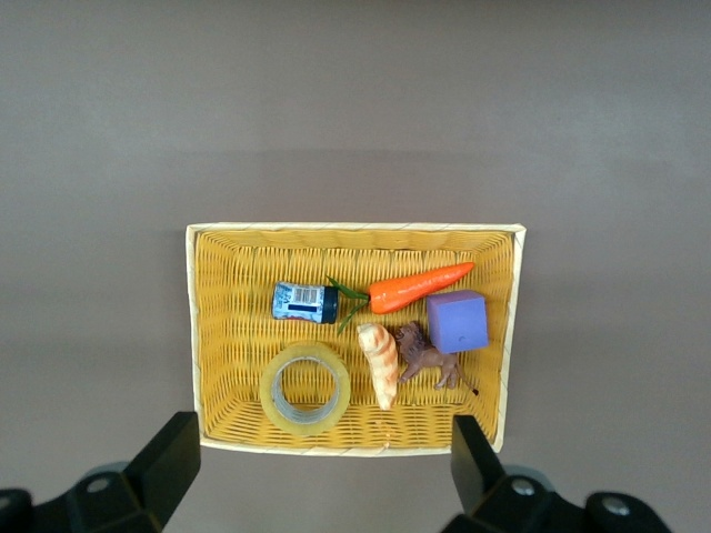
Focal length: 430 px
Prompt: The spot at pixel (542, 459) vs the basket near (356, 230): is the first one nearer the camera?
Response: no

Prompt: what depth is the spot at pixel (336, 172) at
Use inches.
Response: around 21.3 in

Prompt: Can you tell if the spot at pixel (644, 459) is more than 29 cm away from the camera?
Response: yes

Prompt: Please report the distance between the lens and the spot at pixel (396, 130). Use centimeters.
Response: around 53.7 cm

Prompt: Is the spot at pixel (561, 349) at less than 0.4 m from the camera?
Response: no

